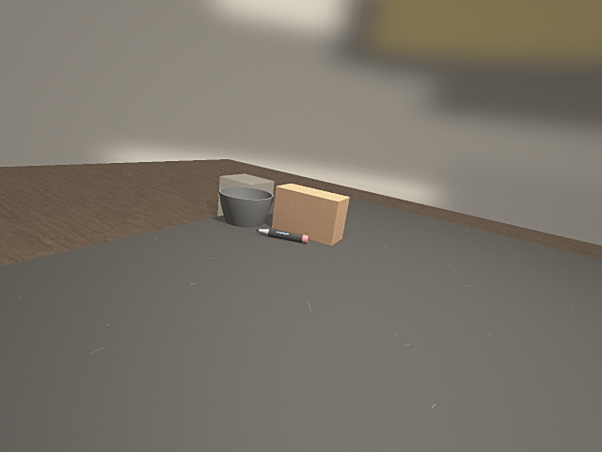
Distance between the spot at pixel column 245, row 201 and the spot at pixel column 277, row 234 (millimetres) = 95
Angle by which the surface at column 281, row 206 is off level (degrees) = 90
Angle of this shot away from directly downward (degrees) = 72
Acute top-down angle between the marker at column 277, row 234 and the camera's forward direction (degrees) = 82
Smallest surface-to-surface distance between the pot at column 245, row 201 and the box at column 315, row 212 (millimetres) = 10
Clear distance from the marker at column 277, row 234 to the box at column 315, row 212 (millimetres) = 18
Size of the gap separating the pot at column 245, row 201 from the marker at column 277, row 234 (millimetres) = 35
